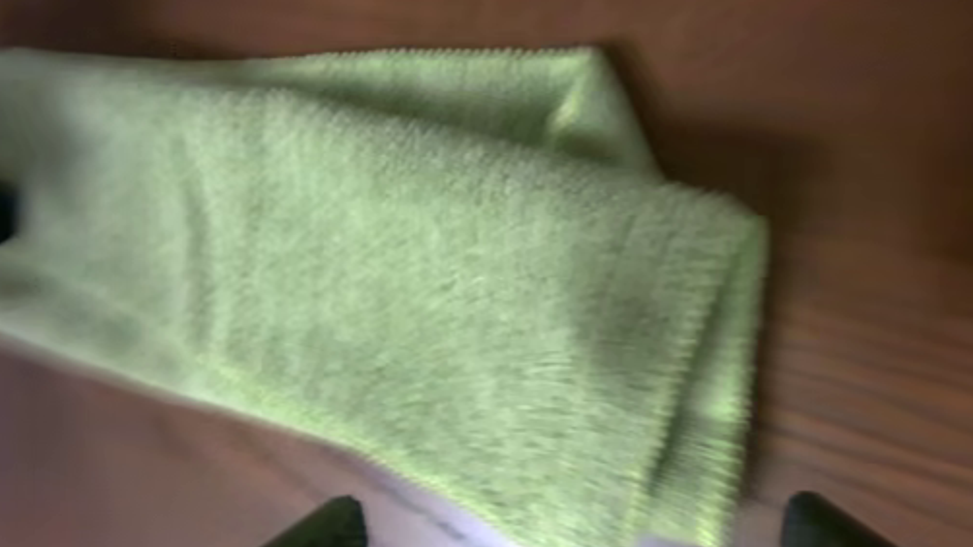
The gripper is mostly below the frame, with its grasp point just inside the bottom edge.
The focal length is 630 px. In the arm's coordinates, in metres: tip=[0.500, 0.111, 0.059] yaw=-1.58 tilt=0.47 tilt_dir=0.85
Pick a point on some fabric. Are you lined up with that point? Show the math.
Fabric: at (371, 247)
Going straight down, the gripper lands at: (641, 449)
Error right in the picture ≈ -0.075 m
Error up in the picture ≈ 0.042 m
Picture right, in the arm's axes = (cos(yaw), sin(yaw)) = (cos(-1.58), sin(-1.58)) = (-0.009, -1.000)
Picture up, in the arm's axes = (-sin(yaw), cos(yaw)) = (1.000, -0.009)
Move = error right · picture right + error up · picture up = -0.075 · (-0.009, -1.000) + 0.042 · (1.000, -0.009) = (0.043, 0.075) m
Target = tip + move = (0.500, 0.111) + (0.043, 0.075) = (0.543, 0.186) m
Distance to move = √(0.043² + 0.075²) = 0.086 m
Lined up (within 0.02 m)? 0.086 ≥ 0.02, so no
